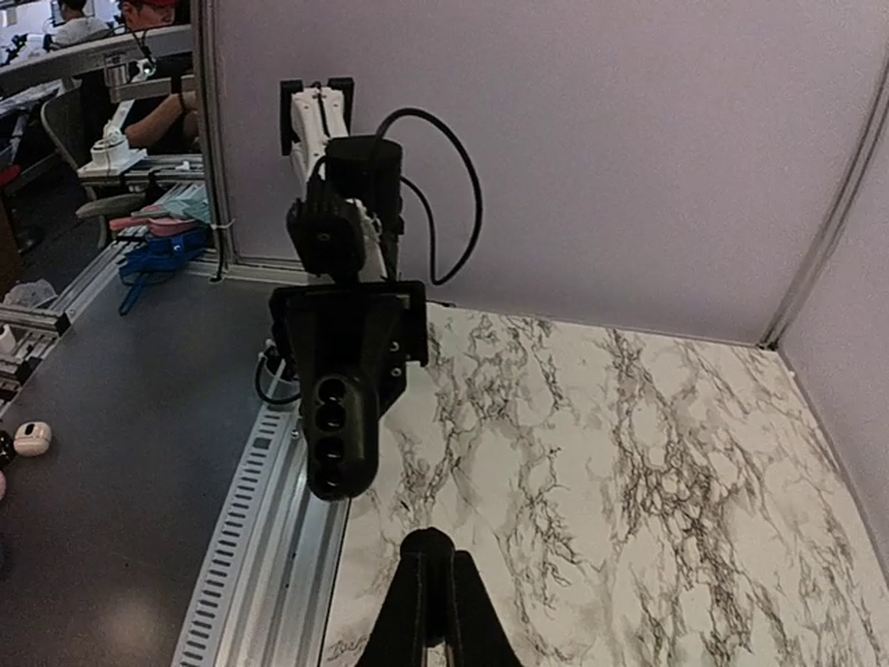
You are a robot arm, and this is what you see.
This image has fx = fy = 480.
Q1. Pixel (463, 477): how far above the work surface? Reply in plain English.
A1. It's 0 mm up.

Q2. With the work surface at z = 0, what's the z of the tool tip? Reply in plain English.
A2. The tips are 336 mm up.

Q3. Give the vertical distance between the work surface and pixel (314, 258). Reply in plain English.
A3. Its height is 296 mm.

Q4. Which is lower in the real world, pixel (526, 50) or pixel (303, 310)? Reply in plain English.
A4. Pixel (303, 310) is lower.

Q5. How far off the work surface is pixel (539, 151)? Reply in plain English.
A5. Its height is 236 mm.

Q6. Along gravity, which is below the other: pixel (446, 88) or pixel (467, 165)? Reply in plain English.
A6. Pixel (467, 165) is lower.

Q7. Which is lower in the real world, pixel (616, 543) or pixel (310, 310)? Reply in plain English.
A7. Pixel (616, 543) is lower.

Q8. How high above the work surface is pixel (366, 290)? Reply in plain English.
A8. Its height is 258 mm.

